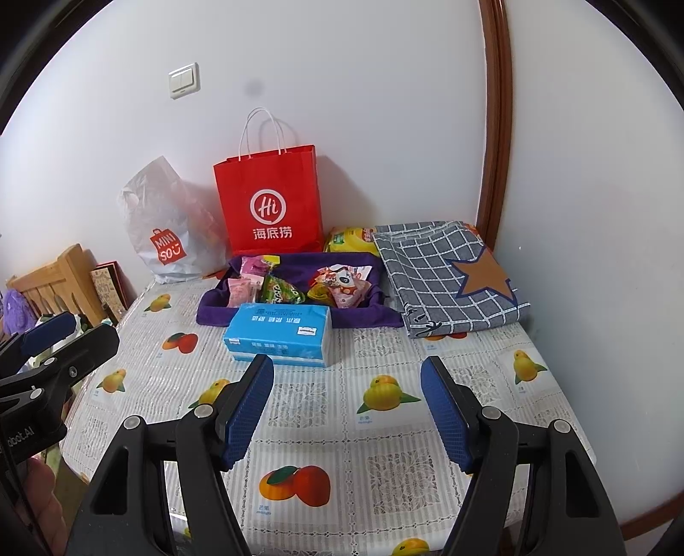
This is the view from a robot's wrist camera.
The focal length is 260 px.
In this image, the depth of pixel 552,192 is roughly 404 mm.
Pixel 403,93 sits 494 mm from the camera.
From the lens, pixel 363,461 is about 263 mm away.
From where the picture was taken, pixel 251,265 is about 513 mm away.
